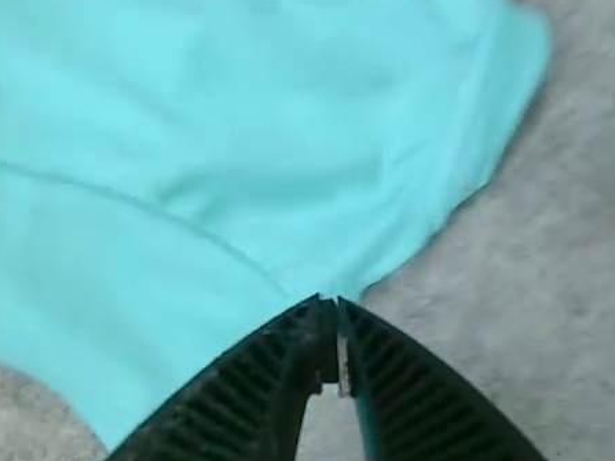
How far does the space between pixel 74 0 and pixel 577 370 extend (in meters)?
0.223

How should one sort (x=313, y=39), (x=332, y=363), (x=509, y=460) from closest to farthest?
(x=509, y=460)
(x=332, y=363)
(x=313, y=39)

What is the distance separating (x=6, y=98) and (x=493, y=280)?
0.179 metres

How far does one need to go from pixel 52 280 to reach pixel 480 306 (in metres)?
0.157

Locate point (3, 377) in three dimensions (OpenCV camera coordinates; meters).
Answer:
(-0.113, 0.055, 0.242)

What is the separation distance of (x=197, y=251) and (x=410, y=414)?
0.469ft

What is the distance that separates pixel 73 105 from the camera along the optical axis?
212 mm

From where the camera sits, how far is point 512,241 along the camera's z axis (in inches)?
8.91

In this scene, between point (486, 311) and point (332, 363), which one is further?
point (486, 311)

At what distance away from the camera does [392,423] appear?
97 millimetres

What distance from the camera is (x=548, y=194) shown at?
0.222 metres

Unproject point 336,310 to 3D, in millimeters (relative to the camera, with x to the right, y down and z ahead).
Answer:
(6, 17, 133)

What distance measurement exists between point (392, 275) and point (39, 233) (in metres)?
0.126

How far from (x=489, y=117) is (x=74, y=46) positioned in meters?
0.138

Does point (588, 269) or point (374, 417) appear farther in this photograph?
point (588, 269)

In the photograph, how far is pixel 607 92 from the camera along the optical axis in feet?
0.695

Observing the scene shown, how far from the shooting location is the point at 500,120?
214mm

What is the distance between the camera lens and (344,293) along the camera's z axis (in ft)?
0.756

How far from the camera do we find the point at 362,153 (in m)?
0.217

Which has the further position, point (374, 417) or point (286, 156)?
point (286, 156)

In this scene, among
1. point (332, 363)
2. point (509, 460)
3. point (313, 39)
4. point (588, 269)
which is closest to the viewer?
point (509, 460)

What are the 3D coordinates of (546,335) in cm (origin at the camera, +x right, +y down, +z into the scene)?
(9.3, 4.1, 23.7)

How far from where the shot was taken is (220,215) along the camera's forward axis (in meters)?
0.223
